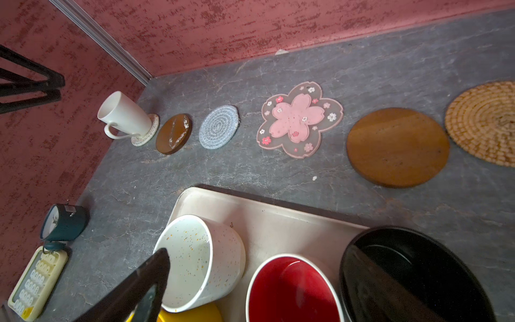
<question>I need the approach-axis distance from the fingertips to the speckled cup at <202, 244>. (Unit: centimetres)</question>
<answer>13.8 centimetres</answer>
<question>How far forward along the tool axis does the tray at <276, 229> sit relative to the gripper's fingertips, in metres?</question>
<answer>0.130 metres</answer>
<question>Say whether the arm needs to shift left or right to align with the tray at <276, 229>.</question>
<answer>right</answer>
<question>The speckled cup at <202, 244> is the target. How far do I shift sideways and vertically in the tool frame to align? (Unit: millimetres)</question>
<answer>83 millimetres left; 157 millimetres down</answer>
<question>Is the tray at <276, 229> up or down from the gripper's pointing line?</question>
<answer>down</answer>
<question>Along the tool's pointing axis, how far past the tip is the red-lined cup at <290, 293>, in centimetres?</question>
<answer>6.4 centimetres</answer>
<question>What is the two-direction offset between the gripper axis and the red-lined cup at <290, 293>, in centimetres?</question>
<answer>4.3 centimetres right; 14.5 centimetres down</answer>
